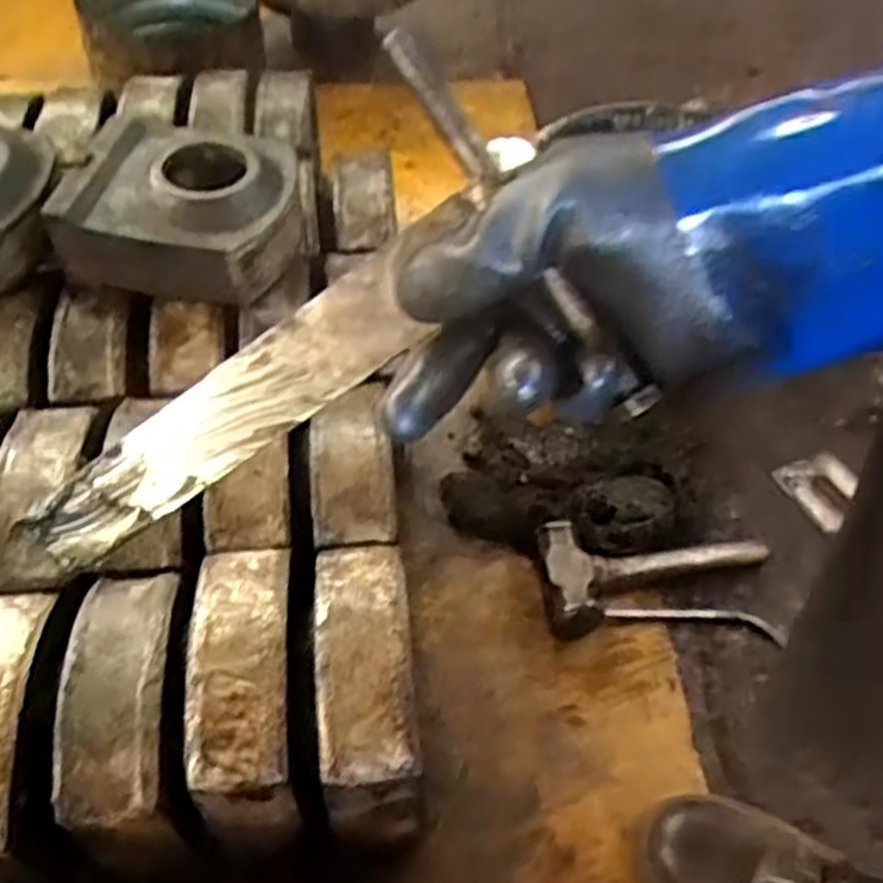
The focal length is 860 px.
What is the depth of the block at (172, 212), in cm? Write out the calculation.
Opposite edges: (44, 203), (303, 242)
True size across the view ≈ 23.1 cm
Size in pixels = √((303 - 44)² + (242 - 203)²) = 262 px
Distance from the camera = focal length · true size / size in pixels = 860 · 23.1 / 262 = 75.8 cm
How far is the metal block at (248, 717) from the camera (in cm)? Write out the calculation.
Opposite edges: (232, 552), (243, 848)
True size across the view ≈ 18.9 cm
Size in pixels = √((243 - 232)² + (848 - 552)²) = 296 px
Distance from the camera = focal length · true size / size in pixels = 860 · 18.9 / 296 = 54.9 cm
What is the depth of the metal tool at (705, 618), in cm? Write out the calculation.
Opposite edges: (604, 608), (786, 639)
True size across the view ≈ 16.5 cm
Size in pixels = √((786 - 604)² + (639 - 608)²) = 185 px
Distance from the camera = focal length · true size / size in pixels = 860 · 16.5 / 185 = 76.7 cm
